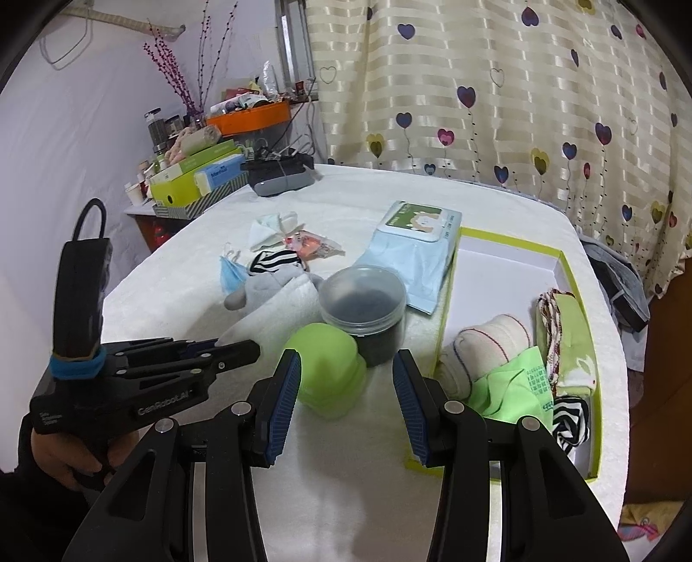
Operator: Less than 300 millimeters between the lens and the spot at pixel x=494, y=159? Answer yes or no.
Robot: no
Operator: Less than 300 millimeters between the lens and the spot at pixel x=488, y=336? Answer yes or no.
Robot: yes
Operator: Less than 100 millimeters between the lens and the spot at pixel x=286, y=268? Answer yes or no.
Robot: no
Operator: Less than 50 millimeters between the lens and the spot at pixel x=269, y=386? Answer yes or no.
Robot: no
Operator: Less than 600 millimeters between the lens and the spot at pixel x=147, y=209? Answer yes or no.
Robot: no
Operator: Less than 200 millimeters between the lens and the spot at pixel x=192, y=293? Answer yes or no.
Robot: no
